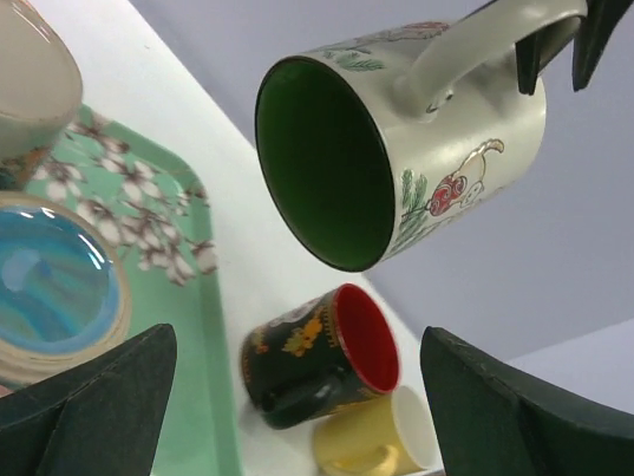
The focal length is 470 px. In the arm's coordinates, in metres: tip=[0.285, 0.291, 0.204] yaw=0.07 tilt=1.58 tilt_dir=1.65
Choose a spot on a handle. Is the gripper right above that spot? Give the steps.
Handle: pixel (368, 470)
Where the gripper would land: (8, 466)
Error right in the image ≈ 0.245 m
Error up in the image ≈ 0.048 m
Image right, in the arm's axes = (cos(yaw), sin(yaw)) = (cos(0.07), sin(0.07)) = (0.998, 0.070)
Image up, in the arm's axes = (-sin(yaw), cos(yaw)) = (-0.070, 0.998)
Move = error right · image right + error up · image up = 0.245 · (0.998, 0.070) + 0.048 · (-0.070, 0.998) = (0.241, 0.065) m
Target = tip + move = (0.285, 0.291) + (0.241, 0.065) = (0.526, 0.356) m
Length of the move = √(0.241² + 0.065²) = 0.250 m
Lined up (within 0.02 m)? 0.250 ≥ 0.02, so no
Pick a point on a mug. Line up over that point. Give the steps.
Mug: pixel (392, 130)
Where the gripper would land: (8, 466)
Error right in the image ≈ -0.003 m
Error up in the image ≈ 0.070 m
Image right, in the arm's axes = (cos(yaw), sin(yaw)) = (cos(0.07), sin(0.07)) = (0.998, 0.070)
Image up, in the arm's axes = (-sin(yaw), cos(yaw)) = (-0.070, 0.998)
Move = error right · image right + error up · image up = -0.003 · (0.998, 0.070) + 0.070 · (-0.070, 0.998) = (-0.008, 0.070) m
Target = tip + move = (0.285, 0.291) + (-0.008, 0.070) = (0.277, 0.361) m
Length of the move = √((-0.008)² + 0.070²) = 0.070 m
Lined up already (within 0.02 m)? 0.070 ≥ 0.02, so no
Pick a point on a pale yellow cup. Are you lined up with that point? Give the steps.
Pale yellow cup: pixel (381, 438)
Where the gripper would land: (8, 466)
Error right in the image ≈ 0.258 m
Error up in the image ≈ 0.077 m
Image right, in the arm's axes = (cos(yaw), sin(yaw)) = (cos(0.07), sin(0.07)) = (0.998, 0.070)
Image up, in the arm's axes = (-sin(yaw), cos(yaw)) = (-0.070, 0.998)
Move = error right · image right + error up · image up = 0.258 · (0.998, 0.070) + 0.077 · (-0.070, 0.998) = (0.252, 0.095) m
Target = tip + move = (0.285, 0.291) + (0.252, 0.095) = (0.537, 0.386) m
Length of the move = √(0.252² + 0.095²) = 0.269 m
Lined up (within 0.02 m)? 0.269 ≥ 0.02, so no
